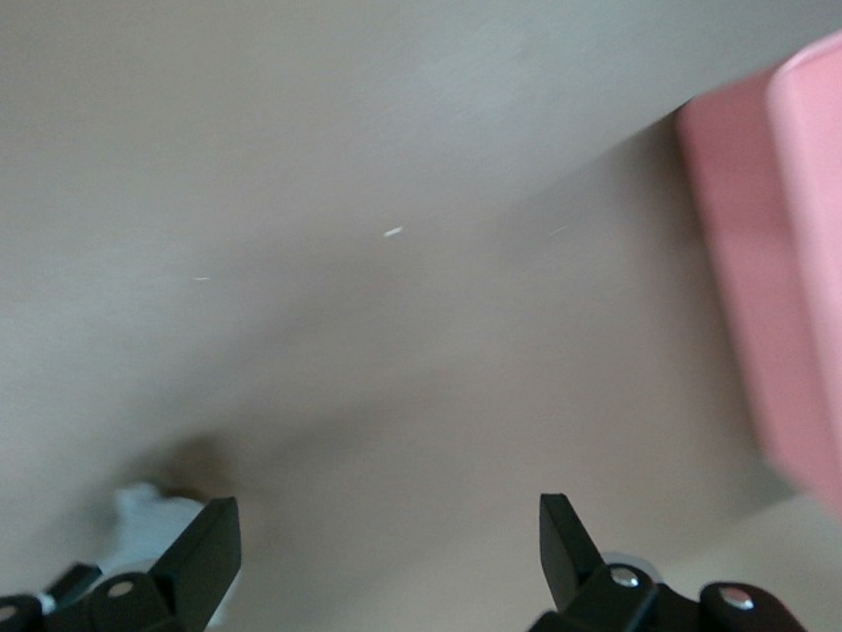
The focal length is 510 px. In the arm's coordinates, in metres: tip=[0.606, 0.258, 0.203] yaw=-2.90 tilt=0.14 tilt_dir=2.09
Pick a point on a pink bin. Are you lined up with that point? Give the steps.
Pink bin: pixel (761, 137)
Spot straight below the gripper: (393, 330)
Gap right in the image: about 0.197 m
Gap up in the image: about 0.121 m
Image right, in the arm's axes = (cos(yaw), sin(yaw)) = (cos(-2.90), sin(-2.90)) = (-0.971, -0.239)
Image up, in the arm's axes = (-sin(yaw), cos(yaw)) = (0.239, -0.971)
Move = gap right * image right + gap up * image up = 0.197 * (-0.971, -0.239) + 0.121 * (0.239, -0.971) = (-0.162, -0.165) m
New position = tip + move = (0.606, 0.258) + (-0.162, -0.165) = (0.444, 0.093) m
Length of the move = sqrt((-0.162)^2 + (-0.165)^2) = 0.231 m
Lined up (within 0.02 m)? 0.231 >= 0.02, so no
